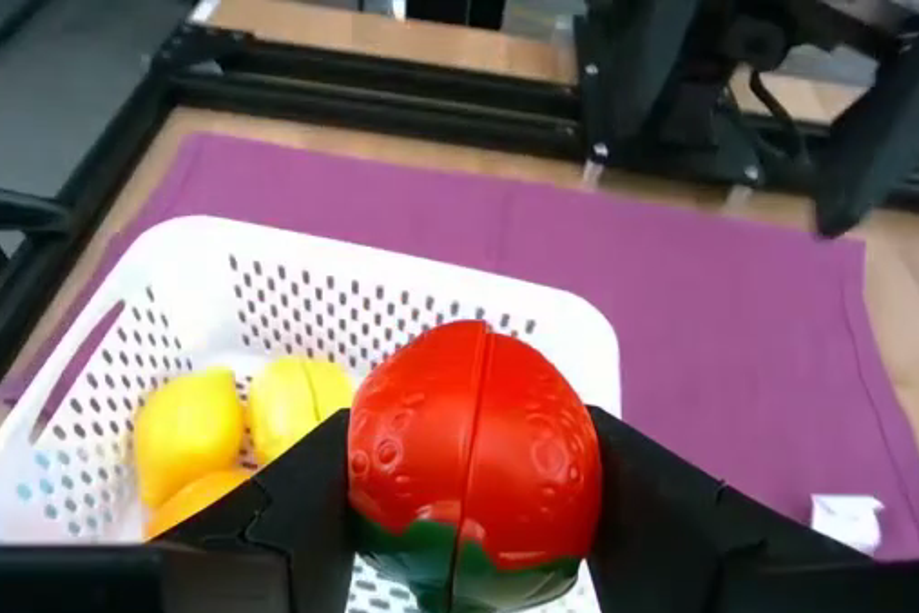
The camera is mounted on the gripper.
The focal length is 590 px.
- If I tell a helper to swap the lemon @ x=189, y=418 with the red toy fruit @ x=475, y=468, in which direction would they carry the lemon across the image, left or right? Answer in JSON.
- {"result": "right"}
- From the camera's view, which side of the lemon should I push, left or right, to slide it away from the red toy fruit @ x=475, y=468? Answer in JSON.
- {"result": "right"}
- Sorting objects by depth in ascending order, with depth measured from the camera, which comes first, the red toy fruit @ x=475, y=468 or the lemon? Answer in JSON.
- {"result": "the red toy fruit"}
